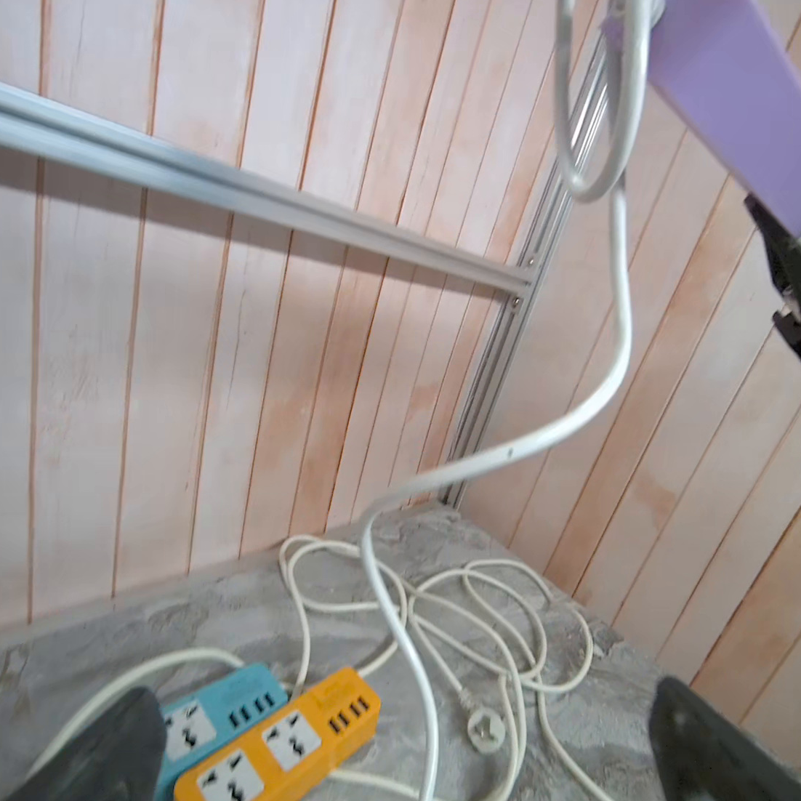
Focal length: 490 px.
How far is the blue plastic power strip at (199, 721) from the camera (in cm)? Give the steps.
Physical size ≈ 4.7 cm
Opposite edges: (180, 700), (221, 746)
Apparent size = √((221 − 180)² + (746 − 700)²) = 62 px
Depth = focal length × physical size / apparent size = 490 × 4.7 / 62 = 37.1 cm
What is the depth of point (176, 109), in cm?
37.4
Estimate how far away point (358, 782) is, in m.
0.385
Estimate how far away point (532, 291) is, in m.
0.771
